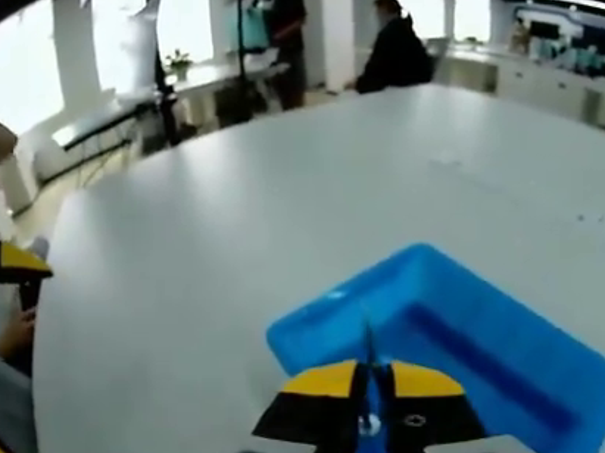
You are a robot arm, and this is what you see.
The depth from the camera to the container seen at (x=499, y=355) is 16.0 cm.
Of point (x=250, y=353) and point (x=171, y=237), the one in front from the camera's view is point (x=250, y=353).
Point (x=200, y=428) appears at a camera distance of 16.6 cm.
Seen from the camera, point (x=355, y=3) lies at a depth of 275.9 cm.
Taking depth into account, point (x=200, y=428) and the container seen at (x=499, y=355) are 20.2 cm apart.
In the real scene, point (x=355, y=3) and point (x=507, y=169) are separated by 336.1 cm, point to point.
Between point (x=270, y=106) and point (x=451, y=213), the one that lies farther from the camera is point (x=270, y=106).
